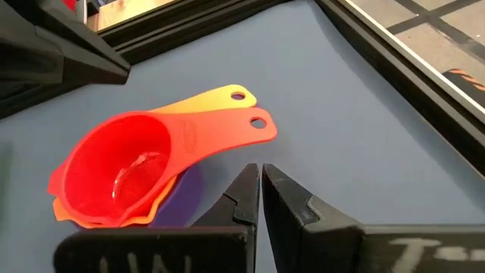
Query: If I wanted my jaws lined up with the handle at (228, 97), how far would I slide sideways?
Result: 1.9 cm left.
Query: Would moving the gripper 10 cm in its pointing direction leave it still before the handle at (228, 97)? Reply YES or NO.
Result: NO.
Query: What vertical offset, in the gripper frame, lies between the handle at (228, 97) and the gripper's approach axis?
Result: 1.9 cm up.
